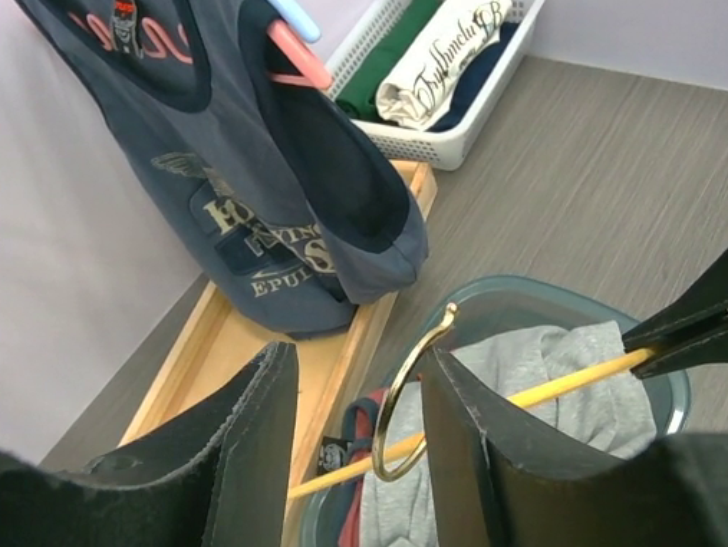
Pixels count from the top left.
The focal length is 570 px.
Question: Checking: how far is the spot at <725, 297> from my camera right now (cm)? Number only.
Answer: 18.3

Question: How far back from the lens is the spot at <718, 94> (cm)? Number only.
Answer: 72.7

Question: Taking 140 cm as the threshold, is the spot at <62, 211> beyond it from the camera?
Answer: Nope.

Question: For this photo, is the spot at <210, 481> or the spot at <710, 73> closer to the camera?
Answer: spot at <210, 481>

Question: Guess how far the spot at <615, 125> is from the lens. In cm, please. Number only.
Answer: 75.0

Question: Guess how far the spot at <72, 76> is from the lens. In cm, please. Number only.
Answer: 60.3

